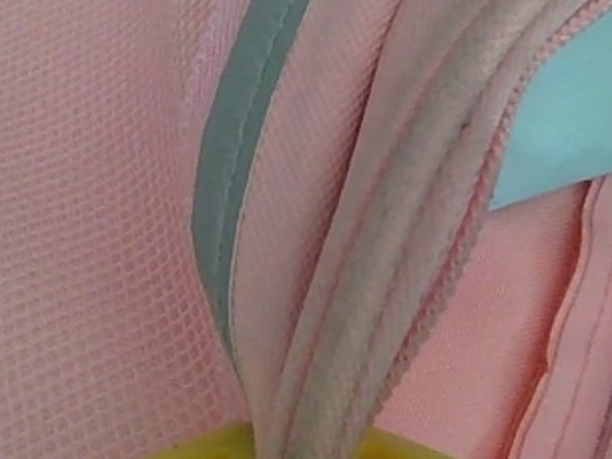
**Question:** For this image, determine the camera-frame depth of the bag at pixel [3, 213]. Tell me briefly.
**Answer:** Somewhere near 14.4 cm.

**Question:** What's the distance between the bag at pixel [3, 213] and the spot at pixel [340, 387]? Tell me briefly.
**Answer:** Somewhere around 9.1 cm.

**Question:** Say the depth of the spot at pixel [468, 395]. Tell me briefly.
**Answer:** Maybe 15.1 cm.

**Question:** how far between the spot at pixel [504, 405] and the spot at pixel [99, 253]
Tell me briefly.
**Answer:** Straight line: 8.0 cm.

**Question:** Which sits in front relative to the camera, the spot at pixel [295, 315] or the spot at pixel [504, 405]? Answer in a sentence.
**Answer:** The spot at pixel [295, 315] is nearer.

